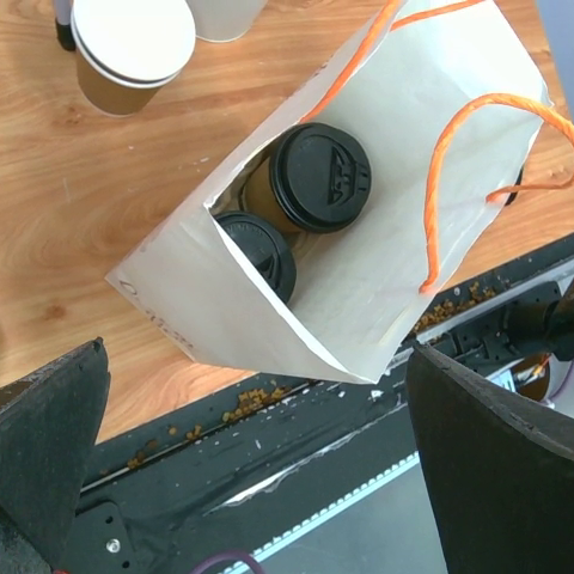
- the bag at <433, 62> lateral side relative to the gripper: Right
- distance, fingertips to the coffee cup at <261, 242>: 24.0 centimeters
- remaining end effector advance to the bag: 24.2 centimeters
